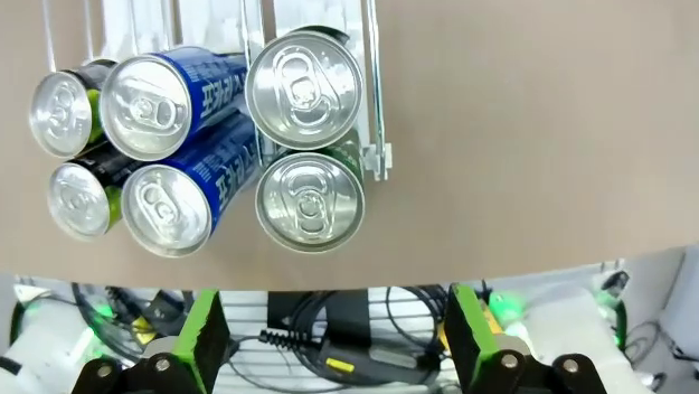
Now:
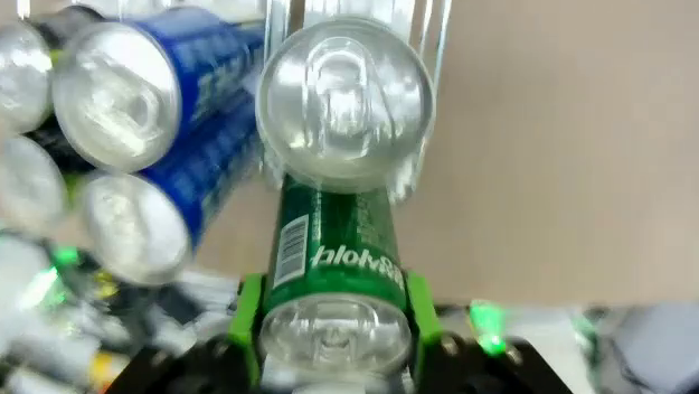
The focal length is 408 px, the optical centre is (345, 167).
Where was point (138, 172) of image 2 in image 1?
[166, 162]
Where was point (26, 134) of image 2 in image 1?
[71, 161]
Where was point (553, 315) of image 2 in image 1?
[571, 290]
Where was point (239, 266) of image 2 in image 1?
[264, 281]
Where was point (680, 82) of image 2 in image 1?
[616, 33]
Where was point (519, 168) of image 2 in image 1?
[486, 140]
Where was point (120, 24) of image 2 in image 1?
[142, 56]
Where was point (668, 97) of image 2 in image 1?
[608, 49]
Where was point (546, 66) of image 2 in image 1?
[486, 47]
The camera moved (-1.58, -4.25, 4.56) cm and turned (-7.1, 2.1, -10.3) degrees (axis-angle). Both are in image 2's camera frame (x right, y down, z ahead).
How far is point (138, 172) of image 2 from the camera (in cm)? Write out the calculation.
In image 1: (166, 162)
Lens distortion: too large to triangulate
Depth by eye ≈ 13.3 cm
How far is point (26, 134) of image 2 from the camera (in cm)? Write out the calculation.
In image 1: (71, 161)
Lens distortion: too large to triangulate
Depth by eye ≈ 14.9 cm
